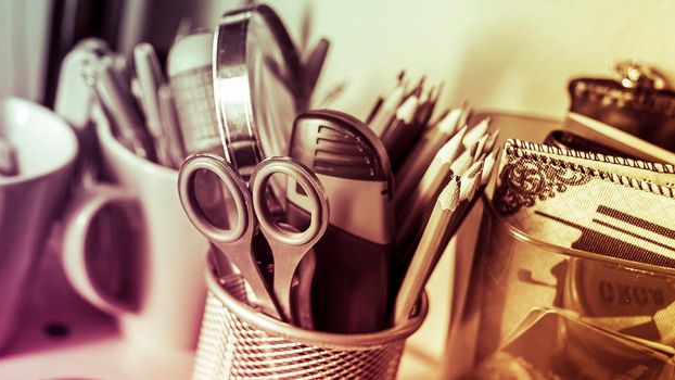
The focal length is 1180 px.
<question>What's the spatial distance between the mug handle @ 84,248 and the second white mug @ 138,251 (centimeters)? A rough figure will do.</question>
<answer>Approx. 3 cm.</answer>
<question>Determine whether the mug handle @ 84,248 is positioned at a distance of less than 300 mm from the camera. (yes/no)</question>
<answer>No.</answer>
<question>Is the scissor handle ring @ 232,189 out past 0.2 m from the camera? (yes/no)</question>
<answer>Yes.</answer>
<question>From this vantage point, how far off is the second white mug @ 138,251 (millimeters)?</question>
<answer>Approx. 586 mm.</answer>
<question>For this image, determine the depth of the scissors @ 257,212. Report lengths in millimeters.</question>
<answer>Approx. 454 mm.</answer>
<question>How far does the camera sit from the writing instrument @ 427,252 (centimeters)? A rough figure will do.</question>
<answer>Approx. 47 cm.</answer>
